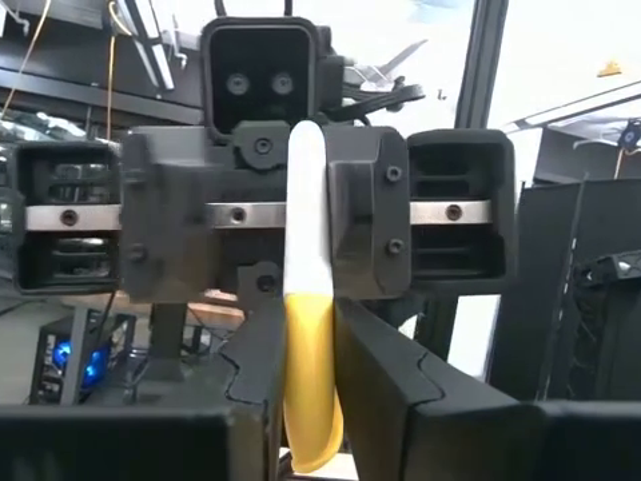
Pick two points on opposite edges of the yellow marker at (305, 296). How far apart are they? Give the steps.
Physical size ≈ 1.1 cm
Endpoints: (285, 298), (333, 295)
Size in the image = √((333 - 285)² + (298 - 295)²) = 48 px
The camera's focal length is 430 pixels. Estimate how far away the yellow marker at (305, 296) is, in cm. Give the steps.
Depth = focal length × physical size / size in the image = 430 × 1.1 / 48 = 9.9 cm
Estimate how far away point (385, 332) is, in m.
0.08
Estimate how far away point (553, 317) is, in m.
2.35
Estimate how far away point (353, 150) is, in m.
0.14
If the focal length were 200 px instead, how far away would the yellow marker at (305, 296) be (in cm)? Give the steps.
Depth = focal length × physical size / size in the image = 200 × 1.1 / 48 = 4.6 cm
